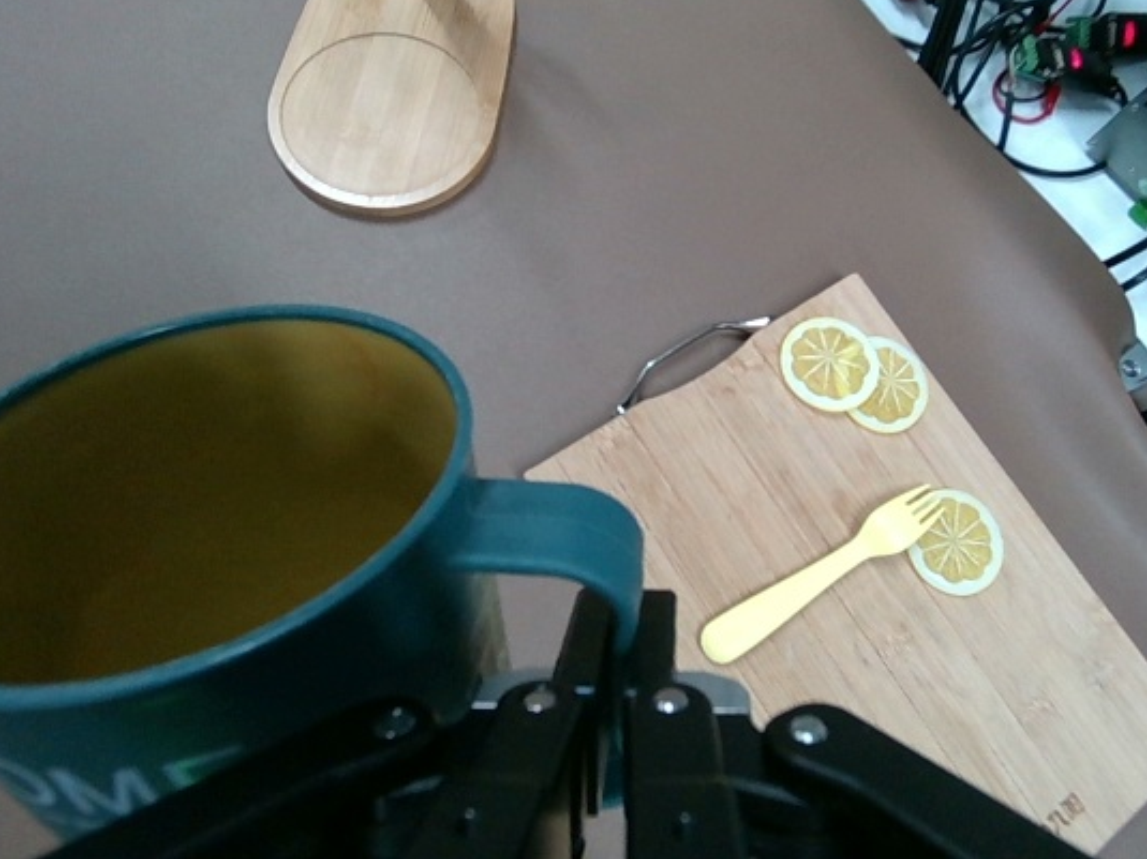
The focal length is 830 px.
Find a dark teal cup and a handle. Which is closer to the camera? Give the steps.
Dark teal cup: at (249, 538), depth ~ 17.4 cm
Handle: at (772, 605), depth ~ 43.8 cm
Compare the depths: 17.4 < 43.8
Answer: dark teal cup
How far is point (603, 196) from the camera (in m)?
0.53
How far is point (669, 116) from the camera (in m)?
0.56
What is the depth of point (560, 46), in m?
0.56
